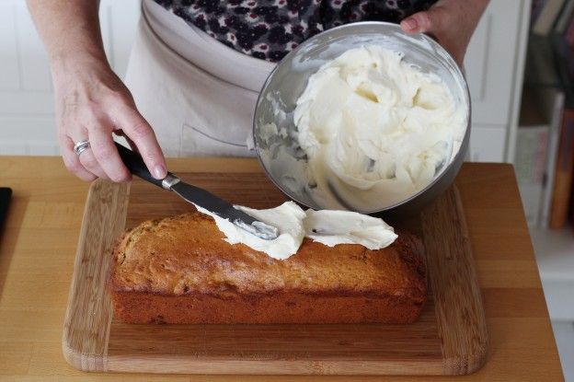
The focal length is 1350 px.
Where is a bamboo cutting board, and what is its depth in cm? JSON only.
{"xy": [272, 345], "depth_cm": 119.4}
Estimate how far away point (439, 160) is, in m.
1.295
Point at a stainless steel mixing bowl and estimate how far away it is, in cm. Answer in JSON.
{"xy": [295, 82], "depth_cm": 134.2}
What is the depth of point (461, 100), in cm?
128.7
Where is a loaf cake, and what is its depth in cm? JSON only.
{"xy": [259, 281], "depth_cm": 119.6}
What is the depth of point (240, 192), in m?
1.364
